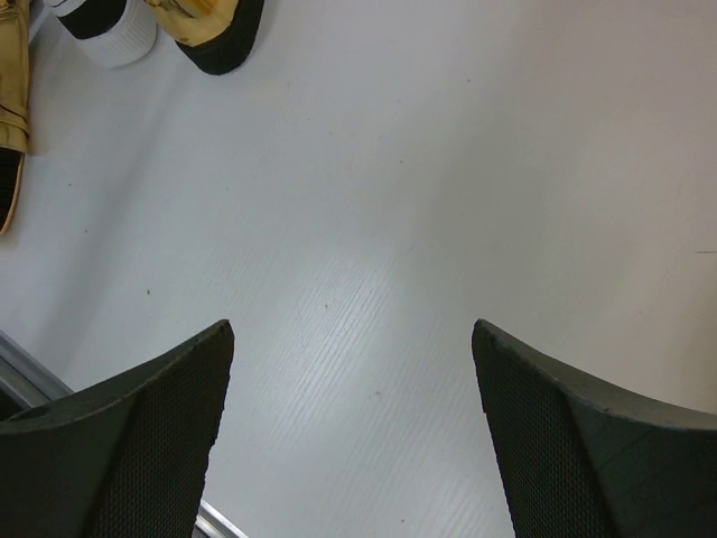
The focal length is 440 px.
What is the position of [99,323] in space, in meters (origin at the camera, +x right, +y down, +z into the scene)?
(-0.259, 0.054, 0.437)

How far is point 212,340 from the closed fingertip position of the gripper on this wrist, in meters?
0.045

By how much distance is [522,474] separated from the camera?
0.105m

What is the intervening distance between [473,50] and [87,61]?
41.5 centimetres

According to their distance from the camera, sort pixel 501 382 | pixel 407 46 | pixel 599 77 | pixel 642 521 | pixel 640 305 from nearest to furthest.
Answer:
pixel 642 521 → pixel 501 382 → pixel 640 305 → pixel 599 77 → pixel 407 46

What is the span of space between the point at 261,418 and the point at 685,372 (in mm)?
324

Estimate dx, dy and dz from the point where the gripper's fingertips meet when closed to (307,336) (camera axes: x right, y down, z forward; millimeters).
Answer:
(-40, 36, 226)

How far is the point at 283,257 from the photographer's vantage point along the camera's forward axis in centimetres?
38.9

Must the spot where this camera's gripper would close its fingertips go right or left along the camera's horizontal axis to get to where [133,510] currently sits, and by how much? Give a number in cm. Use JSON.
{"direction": "left", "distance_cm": 4.1}

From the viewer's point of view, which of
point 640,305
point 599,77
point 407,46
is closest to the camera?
point 640,305

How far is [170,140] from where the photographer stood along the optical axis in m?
0.437

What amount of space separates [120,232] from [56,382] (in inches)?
6.62

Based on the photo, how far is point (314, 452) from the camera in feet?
1.190

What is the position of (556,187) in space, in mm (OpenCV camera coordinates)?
(153, -63, 333)

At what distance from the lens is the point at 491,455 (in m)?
0.326

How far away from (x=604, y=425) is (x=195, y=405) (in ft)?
0.308

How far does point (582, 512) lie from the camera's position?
7.8 centimetres

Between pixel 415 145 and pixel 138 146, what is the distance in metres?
0.286

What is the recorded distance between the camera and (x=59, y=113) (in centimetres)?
48.2

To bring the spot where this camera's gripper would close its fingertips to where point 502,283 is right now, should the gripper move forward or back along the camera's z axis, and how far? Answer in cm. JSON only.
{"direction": "forward", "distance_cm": 18.8}

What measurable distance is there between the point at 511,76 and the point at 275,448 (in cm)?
36.6

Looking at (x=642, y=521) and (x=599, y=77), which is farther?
(x=599, y=77)

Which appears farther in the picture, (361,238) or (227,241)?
(227,241)

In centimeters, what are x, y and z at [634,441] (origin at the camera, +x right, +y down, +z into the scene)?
(4.0, 2.5, 6.3)

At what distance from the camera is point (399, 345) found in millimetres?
353

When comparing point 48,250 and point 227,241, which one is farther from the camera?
point 48,250

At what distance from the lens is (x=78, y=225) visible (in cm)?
45.8
